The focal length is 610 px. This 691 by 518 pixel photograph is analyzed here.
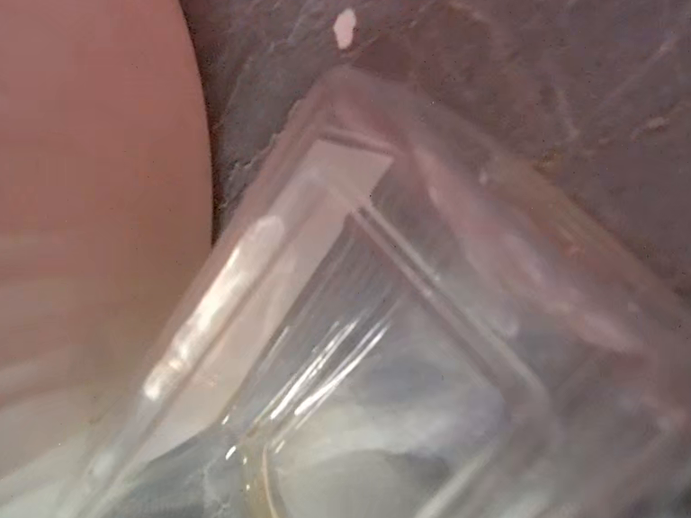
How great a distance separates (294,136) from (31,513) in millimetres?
87

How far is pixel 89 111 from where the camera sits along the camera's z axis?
10.5 cm

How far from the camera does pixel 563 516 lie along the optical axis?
0.117 metres

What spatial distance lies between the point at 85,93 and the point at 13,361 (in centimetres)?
4.5

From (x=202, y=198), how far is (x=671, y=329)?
3.80 inches

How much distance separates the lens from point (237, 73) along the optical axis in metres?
0.139

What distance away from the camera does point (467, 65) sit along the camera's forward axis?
11.8 centimetres

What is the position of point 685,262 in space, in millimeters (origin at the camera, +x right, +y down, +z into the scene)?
(58, 0, 107)

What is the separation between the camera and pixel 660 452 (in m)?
0.110

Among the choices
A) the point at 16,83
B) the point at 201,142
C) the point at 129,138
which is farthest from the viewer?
the point at 201,142

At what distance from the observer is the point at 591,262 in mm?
112

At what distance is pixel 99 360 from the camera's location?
0.113 metres

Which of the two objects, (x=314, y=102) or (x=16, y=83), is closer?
(x=16, y=83)

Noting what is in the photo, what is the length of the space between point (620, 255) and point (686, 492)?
0.039m

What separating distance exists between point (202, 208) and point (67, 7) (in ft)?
0.160

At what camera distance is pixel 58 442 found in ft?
0.360

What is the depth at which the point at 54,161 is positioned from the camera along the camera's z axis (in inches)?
3.81

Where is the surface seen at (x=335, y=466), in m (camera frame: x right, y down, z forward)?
(-0.003, 0.041, 0.133)

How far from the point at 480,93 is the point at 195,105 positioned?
64 millimetres

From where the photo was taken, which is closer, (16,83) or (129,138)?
(16,83)

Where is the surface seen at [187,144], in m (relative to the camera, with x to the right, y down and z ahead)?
(-0.035, -0.024, 0.132)

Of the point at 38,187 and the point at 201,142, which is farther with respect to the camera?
the point at 201,142

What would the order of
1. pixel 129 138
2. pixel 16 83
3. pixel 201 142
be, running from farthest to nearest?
pixel 201 142, pixel 129 138, pixel 16 83
